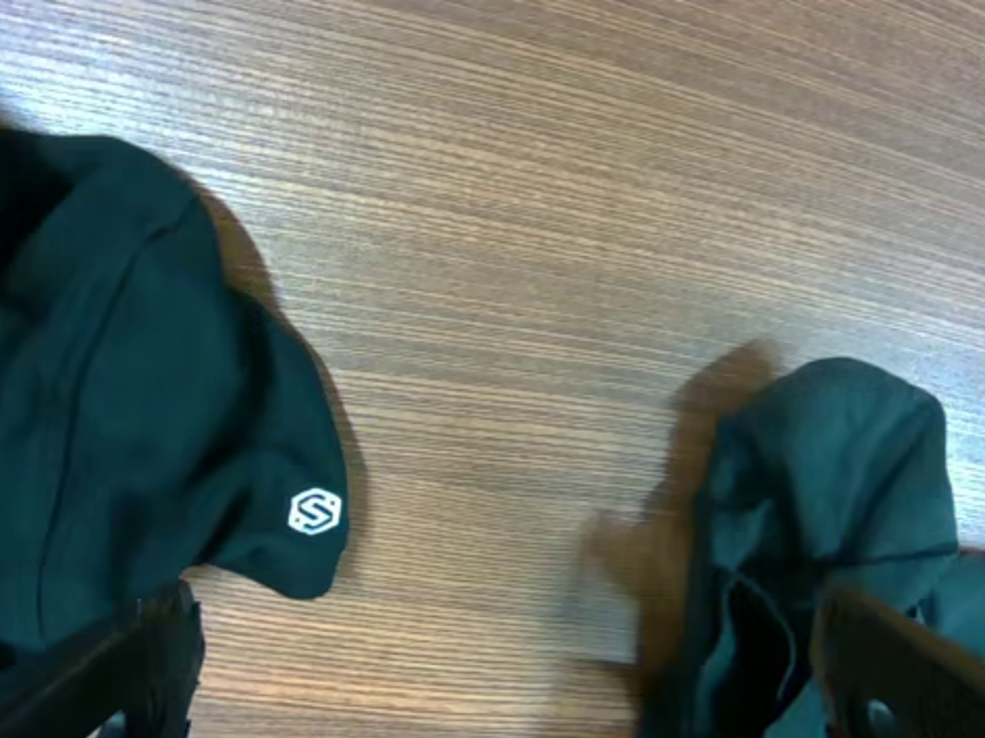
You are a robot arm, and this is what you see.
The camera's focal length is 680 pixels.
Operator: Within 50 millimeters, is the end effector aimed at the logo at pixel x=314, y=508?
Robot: no
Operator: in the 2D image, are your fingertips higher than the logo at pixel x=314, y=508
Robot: no
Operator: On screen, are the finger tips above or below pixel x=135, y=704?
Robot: above
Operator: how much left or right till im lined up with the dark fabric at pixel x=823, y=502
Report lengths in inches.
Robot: right by 4.8 inches
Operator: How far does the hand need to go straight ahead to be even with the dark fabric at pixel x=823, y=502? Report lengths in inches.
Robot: 5.6 inches
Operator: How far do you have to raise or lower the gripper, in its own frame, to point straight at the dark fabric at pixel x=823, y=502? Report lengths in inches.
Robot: down by 3.4 inches
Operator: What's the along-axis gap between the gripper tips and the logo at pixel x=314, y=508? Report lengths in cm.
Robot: 12.7 centimeters
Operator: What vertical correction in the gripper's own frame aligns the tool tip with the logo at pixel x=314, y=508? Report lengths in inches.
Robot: down by 3.1 inches
